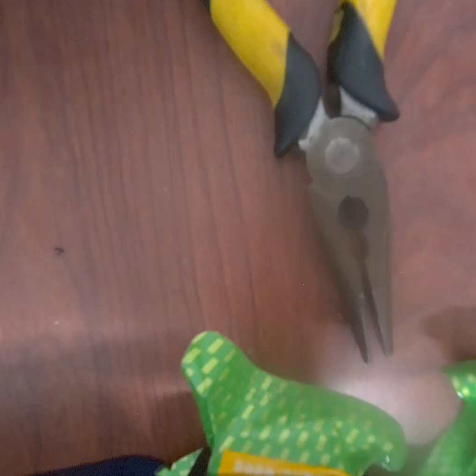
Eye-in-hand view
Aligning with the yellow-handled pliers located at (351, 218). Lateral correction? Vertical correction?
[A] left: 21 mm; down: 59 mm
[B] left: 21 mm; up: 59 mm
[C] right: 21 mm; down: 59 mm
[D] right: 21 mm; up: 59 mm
D
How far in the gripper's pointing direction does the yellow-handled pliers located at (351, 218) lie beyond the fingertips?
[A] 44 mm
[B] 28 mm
B
